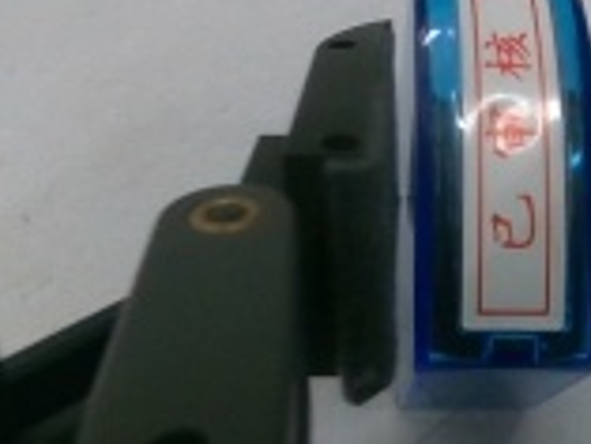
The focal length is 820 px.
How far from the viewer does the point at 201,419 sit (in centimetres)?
5.7

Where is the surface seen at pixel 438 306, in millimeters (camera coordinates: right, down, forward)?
(15, 9, 84)

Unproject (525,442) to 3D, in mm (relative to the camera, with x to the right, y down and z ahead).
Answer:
(36, 34, 124)

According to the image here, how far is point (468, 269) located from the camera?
8.3cm

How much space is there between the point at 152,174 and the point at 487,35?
0.072 meters

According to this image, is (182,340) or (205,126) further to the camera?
(205,126)

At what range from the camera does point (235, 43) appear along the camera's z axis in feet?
0.484

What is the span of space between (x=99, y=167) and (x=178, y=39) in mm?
27

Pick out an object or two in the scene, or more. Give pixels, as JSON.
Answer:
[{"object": "blue stamp", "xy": [506, 193]}]

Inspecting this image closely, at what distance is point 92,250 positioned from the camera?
0.456 feet

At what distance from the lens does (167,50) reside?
148 millimetres

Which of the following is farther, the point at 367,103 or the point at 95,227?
the point at 95,227

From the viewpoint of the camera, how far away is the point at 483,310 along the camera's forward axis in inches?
3.27

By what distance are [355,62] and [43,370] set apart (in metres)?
0.050

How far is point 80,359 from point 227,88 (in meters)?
0.076

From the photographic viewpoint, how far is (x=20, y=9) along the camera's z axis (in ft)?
0.503

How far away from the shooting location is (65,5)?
15.3cm

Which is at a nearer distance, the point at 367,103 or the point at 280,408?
the point at 280,408
